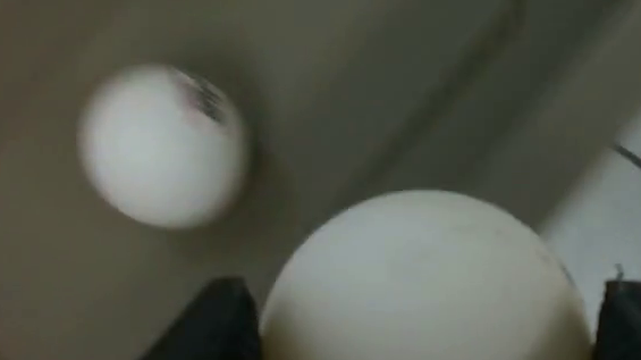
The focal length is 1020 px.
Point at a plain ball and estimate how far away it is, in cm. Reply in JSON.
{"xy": [162, 132], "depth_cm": 25.0}
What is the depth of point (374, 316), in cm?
11.9
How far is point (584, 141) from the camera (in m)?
0.167
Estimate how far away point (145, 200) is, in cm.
25.1
